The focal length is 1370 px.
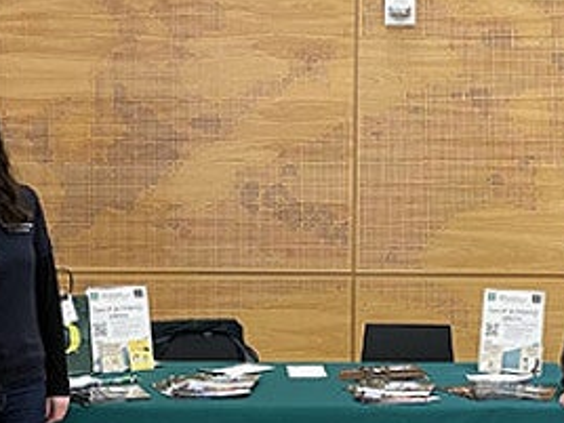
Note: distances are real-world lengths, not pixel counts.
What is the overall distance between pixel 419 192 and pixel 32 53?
5.69 ft

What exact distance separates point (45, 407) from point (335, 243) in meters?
2.43

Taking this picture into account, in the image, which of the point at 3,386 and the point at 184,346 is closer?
the point at 3,386

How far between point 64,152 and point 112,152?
0.66ft

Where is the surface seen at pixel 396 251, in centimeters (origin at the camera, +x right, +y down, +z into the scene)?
(50, 17, 593)

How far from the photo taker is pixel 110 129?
5929 mm

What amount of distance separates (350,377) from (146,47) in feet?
7.03

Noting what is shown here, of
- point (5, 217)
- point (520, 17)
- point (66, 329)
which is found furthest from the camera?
point (520, 17)

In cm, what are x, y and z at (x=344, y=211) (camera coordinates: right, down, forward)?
(27, 0, 592)

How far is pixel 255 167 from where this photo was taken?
5928 millimetres

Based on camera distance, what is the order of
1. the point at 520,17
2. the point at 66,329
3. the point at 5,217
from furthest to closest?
1. the point at 520,17
2. the point at 66,329
3. the point at 5,217

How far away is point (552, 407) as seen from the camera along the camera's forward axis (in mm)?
3821

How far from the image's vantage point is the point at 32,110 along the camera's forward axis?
594cm

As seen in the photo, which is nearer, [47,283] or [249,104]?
[47,283]

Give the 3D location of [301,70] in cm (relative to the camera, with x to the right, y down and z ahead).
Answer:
(9, -60, 590)

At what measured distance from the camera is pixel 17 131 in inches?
233

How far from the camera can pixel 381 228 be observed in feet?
19.4

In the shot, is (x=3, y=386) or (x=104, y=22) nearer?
(x=3, y=386)

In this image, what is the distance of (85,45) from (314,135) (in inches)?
40.7

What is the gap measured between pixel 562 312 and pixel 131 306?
2362mm

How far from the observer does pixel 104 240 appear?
19.5 feet

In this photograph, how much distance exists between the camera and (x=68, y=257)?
19.6ft

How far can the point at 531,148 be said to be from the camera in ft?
19.3
